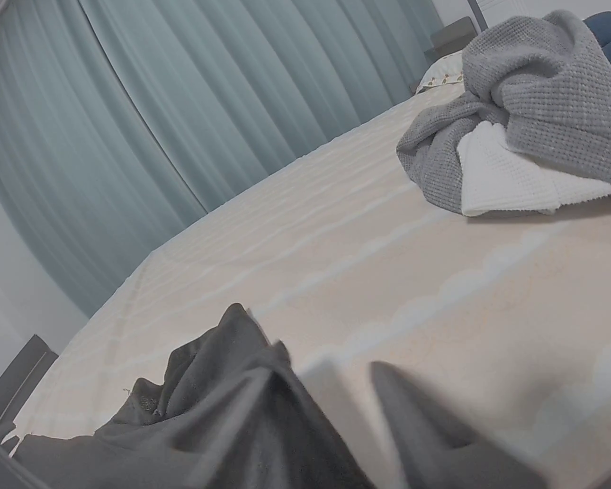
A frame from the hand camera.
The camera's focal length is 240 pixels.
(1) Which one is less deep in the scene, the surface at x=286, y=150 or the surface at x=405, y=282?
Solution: the surface at x=405, y=282
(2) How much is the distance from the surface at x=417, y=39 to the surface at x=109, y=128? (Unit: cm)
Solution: 183.2 centimetres
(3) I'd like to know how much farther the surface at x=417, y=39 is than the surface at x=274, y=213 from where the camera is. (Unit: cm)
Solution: 63.1 centimetres
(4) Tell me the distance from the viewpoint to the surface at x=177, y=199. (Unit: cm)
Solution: 132.4 centimetres
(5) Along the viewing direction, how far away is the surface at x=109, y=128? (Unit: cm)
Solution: 111.1 centimetres
